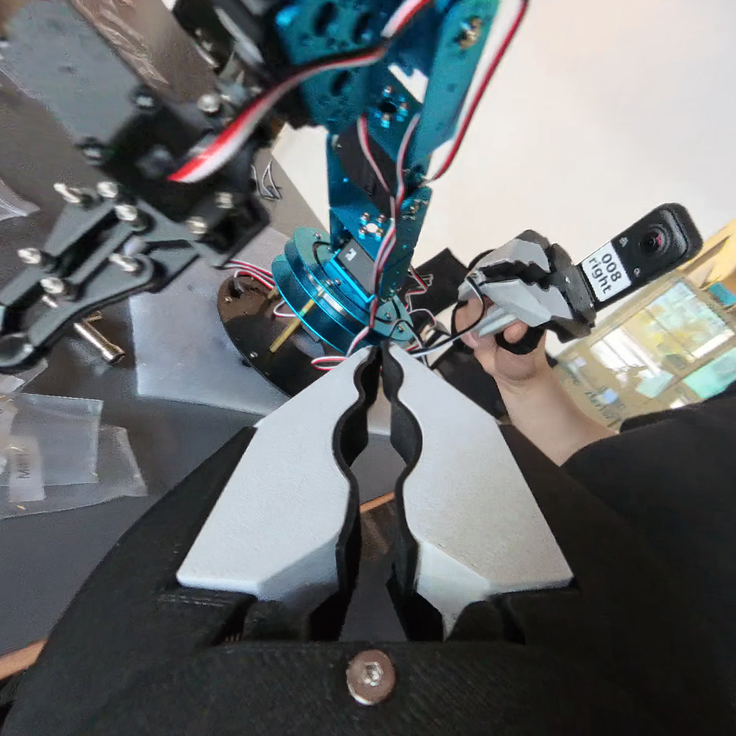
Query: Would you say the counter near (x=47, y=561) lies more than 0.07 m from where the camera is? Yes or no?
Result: Yes
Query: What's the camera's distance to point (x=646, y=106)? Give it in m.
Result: Approx. 2.148 m
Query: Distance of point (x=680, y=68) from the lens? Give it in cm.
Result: Approx. 207.3 cm
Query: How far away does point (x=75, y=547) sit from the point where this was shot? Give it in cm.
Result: Approx. 16.0 cm
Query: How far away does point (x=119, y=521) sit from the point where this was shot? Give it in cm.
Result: Approx. 17.6 cm
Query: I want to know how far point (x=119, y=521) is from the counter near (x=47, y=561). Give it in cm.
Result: Approx. 2.8 cm
